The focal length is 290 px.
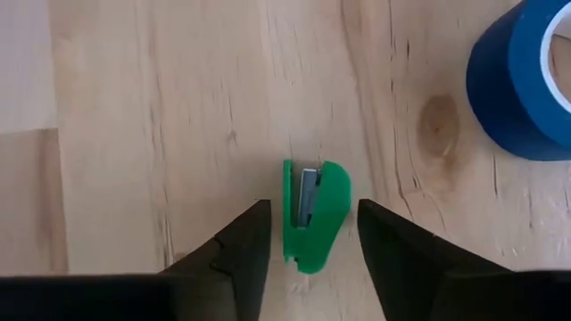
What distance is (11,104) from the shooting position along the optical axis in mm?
119

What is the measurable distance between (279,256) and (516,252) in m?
0.093

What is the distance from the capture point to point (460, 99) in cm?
11.5

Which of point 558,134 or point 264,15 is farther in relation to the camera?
point 264,15

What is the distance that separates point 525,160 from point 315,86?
8.8 centimetres

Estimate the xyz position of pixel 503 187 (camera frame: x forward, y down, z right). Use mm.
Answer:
(113, 10, 84)

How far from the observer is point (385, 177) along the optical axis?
114 mm

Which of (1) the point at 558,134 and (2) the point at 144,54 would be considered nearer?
(1) the point at 558,134

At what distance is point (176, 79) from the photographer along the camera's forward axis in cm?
11.8

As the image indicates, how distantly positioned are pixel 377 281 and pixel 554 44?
11.7 cm

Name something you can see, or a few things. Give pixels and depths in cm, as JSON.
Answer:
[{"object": "small green plastic stapler", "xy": [317, 214], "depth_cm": 10.5}, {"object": "blue tape roll", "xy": [526, 81], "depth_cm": 9.1}]

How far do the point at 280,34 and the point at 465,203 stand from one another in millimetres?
100

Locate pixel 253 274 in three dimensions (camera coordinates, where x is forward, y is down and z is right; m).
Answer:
(0.076, 0.030, -0.010)

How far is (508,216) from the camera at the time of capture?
11.3 centimetres

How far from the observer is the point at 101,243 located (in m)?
0.116

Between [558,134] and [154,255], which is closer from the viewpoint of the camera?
[558,134]

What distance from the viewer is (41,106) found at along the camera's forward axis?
0.389ft

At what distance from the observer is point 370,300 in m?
0.113
